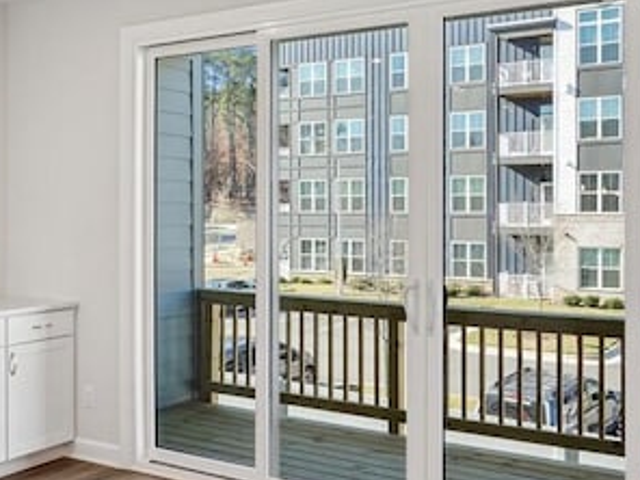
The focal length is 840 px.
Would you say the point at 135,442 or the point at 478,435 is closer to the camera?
the point at 478,435

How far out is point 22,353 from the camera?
4.53 meters

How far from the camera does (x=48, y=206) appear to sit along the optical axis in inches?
193

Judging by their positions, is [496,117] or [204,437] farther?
[204,437]

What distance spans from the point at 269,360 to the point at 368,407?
55cm

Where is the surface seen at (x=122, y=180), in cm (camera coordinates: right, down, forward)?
(-107, -32, 457)

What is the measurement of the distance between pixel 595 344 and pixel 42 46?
3.50 m

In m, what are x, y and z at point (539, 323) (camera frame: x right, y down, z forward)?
(0.90, 0.34, 3.47)

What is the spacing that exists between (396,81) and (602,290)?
4.11 ft

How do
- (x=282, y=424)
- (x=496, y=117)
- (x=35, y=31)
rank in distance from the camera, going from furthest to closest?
(x=35, y=31) → (x=282, y=424) → (x=496, y=117)

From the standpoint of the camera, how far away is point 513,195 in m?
3.46

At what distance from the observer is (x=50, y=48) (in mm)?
4877

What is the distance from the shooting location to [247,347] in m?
4.25

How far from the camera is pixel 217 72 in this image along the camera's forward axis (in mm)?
4336

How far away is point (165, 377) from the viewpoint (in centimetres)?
457

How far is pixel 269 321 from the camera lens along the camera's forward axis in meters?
4.16

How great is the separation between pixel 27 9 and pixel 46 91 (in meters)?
0.53

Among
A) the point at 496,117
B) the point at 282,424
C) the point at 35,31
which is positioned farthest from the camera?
the point at 35,31

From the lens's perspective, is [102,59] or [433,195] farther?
[102,59]

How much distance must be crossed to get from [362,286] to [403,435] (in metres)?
0.69

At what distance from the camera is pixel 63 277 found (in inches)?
191

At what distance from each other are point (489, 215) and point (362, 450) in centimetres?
128

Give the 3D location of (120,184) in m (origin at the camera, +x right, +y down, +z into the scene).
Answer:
(-1.09, -0.30, 4.58)
